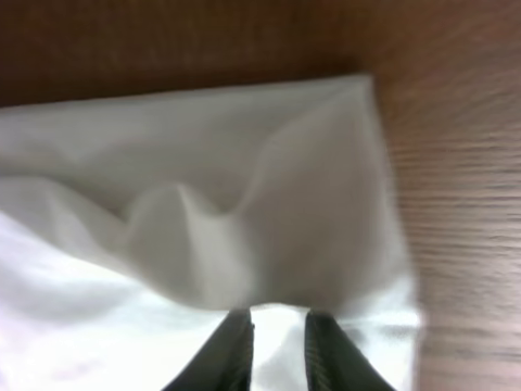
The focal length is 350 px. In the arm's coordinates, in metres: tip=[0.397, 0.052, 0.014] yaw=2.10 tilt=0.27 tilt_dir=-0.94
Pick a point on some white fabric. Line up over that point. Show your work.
White fabric: at (142, 212)
Spot straight below the gripper: (292, 283)
Offset right in the image ~ -0.049 m
Offset up in the image ~ 0.019 m
Image right, in the arm's axes = (cos(yaw), sin(yaw)) = (cos(2.10), sin(2.10)) = (-0.505, 0.863)
Image up, in the arm's axes = (-sin(yaw), cos(yaw)) = (-0.863, -0.505)
Move = offset right * image right + offset up * image up = -0.049 * (-0.505, 0.863) + 0.019 * (-0.863, -0.505) = (0.008, -0.052) m
Target = tip + move = (0.397, 0.052) + (0.008, -0.052) = (0.405, 0.000) m
Distance to move = sqrt(0.008**2 + (-0.052)**2) = 0.053 m
Lined up already (within 0.02 m)? 0.053 >= 0.02, so no
